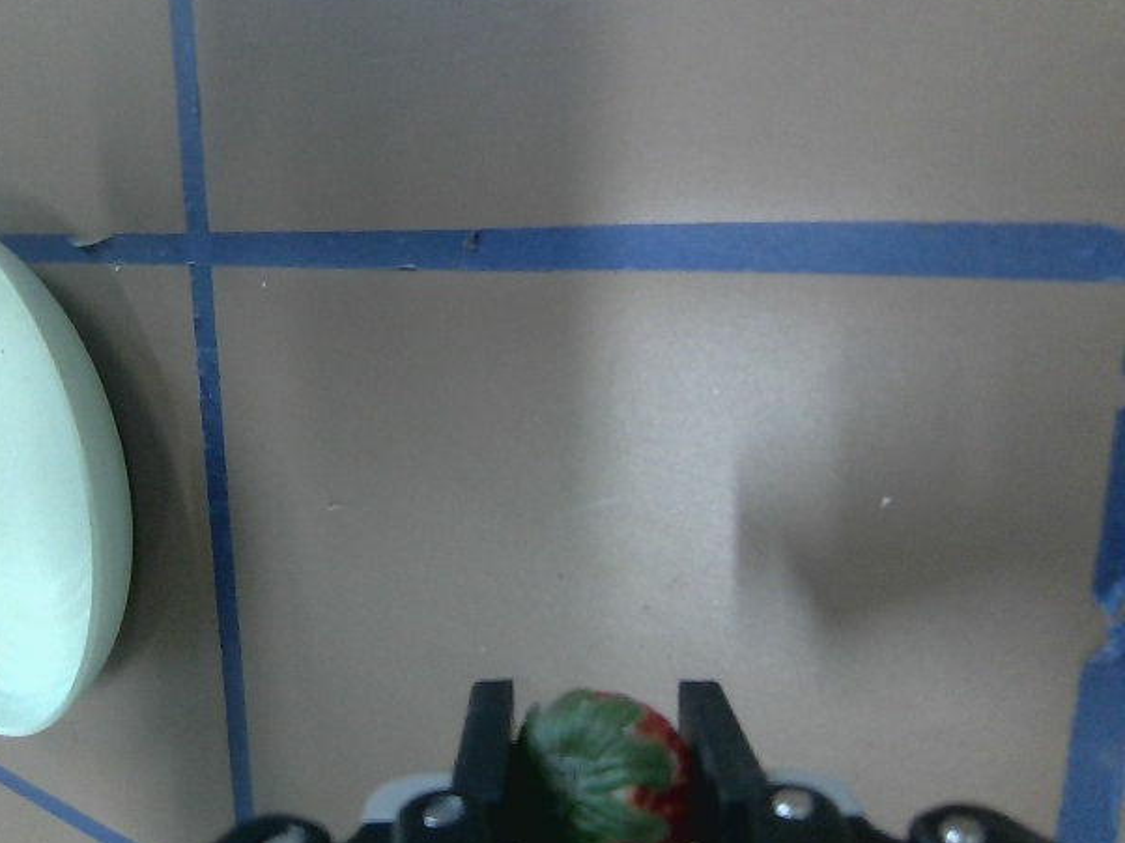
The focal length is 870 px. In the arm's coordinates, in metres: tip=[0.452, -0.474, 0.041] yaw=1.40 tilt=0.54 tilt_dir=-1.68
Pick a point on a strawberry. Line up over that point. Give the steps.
Strawberry: pixel (598, 765)
Where the gripper would land: (595, 735)
Error right in the picture ≈ 0.012 m
Error up in the picture ≈ 0.007 m, ignoring height (the point only appears below the landing spot because of the viewpoint)
Picture right, in the arm's axes = (cos(yaw), sin(yaw)) = (cos(1.40), sin(1.40)) = (0.170, 0.985)
Picture up, in the arm's axes = (-sin(yaw), cos(yaw)) = (-0.985, 0.170)
Move = error right × picture right + error up × picture up = 0.012 × (0.170, 0.985) + 0.007 × (-0.985, 0.170) = (-0.005, 0.013) m
Target = tip + move = (0.452, -0.474) + (-0.005, 0.013) = (0.447, -0.461) m
Length of the move = √((-0.005)² + 0.013²) = 0.014 m
Already lined up (within 0.02 m)? 0.014 < 0.02, so yes
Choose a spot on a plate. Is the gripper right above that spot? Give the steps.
Plate: pixel (30, 524)
Where the gripper would land: (595, 735)
Error right in the picture ≈ -0.252 m
Error up in the picture ≈ 0.003 m
Picture right, in the arm's axes = (cos(yaw), sin(yaw)) = (cos(1.40), sin(1.40)) = (0.170, 0.985)
Picture up, in the arm's axes = (-sin(yaw), cos(yaw)) = (-0.985, 0.170)
Move = error right × picture right + error up × picture up = -0.252 × (0.170, 0.985) + 0.003 × (-0.985, 0.170) = (-0.046, -0.248) m
Target = tip + move = (0.452, -0.474) + (-0.046, -0.248) = (0.406, -0.722) m
Length of the move = √((-0.046)² + (-0.248)²) = 0.252 m
Lined up (within 0.02 m)? 0.252 ≥ 0.02, so no
